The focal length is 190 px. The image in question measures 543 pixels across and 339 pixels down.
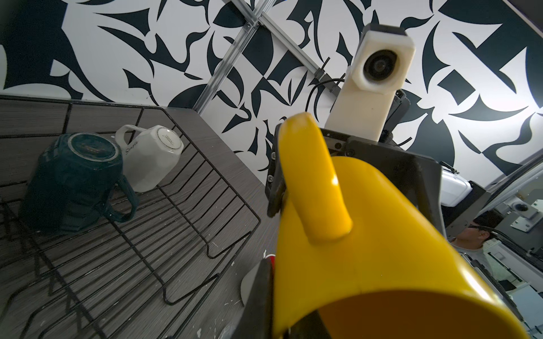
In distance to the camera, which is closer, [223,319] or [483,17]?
[223,319]

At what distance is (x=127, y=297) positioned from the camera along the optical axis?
10.66 inches

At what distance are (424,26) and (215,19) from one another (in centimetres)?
69.2

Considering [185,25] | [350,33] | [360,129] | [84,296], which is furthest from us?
[350,33]

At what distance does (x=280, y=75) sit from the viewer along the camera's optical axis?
0.768m

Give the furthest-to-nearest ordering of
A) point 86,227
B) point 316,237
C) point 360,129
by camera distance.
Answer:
point 86,227, point 360,129, point 316,237

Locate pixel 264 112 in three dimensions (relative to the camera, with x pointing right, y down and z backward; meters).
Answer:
(-0.059, -0.198, -0.812)

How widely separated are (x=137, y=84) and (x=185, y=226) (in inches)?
17.52

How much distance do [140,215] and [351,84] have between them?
0.412 meters

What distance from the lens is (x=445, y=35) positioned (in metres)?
0.612

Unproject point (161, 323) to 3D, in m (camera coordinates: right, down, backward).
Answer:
(-0.172, 0.222, -0.278)

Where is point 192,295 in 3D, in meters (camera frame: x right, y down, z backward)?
(-0.150, 0.217, -0.329)

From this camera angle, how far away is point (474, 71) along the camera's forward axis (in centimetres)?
60.8

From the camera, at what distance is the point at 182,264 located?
35.3 centimetres

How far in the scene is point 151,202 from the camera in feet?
1.289

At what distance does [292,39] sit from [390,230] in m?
0.821

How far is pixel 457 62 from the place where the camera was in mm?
616

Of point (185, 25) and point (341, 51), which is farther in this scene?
point (341, 51)

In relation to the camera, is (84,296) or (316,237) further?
(84,296)

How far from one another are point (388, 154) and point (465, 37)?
0.766 meters

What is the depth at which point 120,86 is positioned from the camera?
533 mm

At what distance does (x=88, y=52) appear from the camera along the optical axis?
0.423m

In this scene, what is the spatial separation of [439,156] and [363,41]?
0.755 metres
